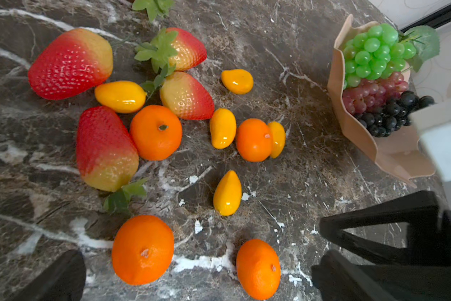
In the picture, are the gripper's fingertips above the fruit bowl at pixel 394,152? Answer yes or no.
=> No.
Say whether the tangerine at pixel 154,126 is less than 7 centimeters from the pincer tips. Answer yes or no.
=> No.
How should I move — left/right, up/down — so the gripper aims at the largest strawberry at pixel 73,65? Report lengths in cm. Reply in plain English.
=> Move 8.8 centimeters to the left and 4.8 centimeters up.
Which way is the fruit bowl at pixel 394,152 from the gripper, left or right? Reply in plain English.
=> Right for the fruit bowl.
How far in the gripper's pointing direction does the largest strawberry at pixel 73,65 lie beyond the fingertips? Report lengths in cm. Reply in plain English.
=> 11.0 centimeters along the approach axis.
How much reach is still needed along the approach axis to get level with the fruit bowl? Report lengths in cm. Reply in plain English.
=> Around 27.2 centimeters to go.
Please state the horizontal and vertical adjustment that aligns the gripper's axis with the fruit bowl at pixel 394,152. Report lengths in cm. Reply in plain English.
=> To center the fruit bowl at pixel 394,152 on the tool axis, the gripper moves 32.2 centimeters to the right and 12.4 centimeters down.
